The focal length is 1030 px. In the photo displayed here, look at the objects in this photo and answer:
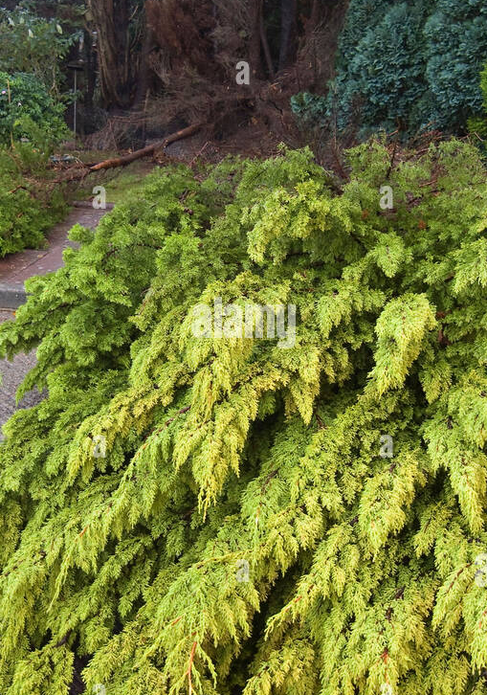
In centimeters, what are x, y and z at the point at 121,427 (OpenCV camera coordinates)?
(-45, 30, 381)

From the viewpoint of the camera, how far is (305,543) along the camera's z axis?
336 centimetres

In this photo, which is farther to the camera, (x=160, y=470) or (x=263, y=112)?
(x=263, y=112)

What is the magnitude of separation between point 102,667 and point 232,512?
73 cm

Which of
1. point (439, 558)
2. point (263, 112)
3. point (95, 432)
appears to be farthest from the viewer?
point (263, 112)

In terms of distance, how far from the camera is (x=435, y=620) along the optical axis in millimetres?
3084

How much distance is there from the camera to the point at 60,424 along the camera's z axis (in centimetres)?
434

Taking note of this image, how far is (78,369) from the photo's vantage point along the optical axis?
4722 mm

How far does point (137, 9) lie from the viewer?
70.1 feet

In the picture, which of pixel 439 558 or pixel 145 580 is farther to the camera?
pixel 145 580

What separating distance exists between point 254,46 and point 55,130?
469cm

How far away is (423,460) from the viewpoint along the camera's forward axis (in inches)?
137

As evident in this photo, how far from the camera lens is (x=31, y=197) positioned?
10.6 metres

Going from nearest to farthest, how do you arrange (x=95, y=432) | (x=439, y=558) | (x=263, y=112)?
1. (x=439, y=558)
2. (x=95, y=432)
3. (x=263, y=112)

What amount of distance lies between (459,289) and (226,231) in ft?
4.09

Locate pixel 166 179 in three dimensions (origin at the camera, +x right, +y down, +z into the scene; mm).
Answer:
(-384, -841, 5205)

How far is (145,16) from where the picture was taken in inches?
715

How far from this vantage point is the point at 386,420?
3.76 meters

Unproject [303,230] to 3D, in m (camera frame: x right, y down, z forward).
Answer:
(0.23, -0.44, 3.90)

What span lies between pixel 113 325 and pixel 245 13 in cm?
1320

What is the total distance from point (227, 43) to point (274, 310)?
13851mm

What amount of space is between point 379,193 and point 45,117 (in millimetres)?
11087
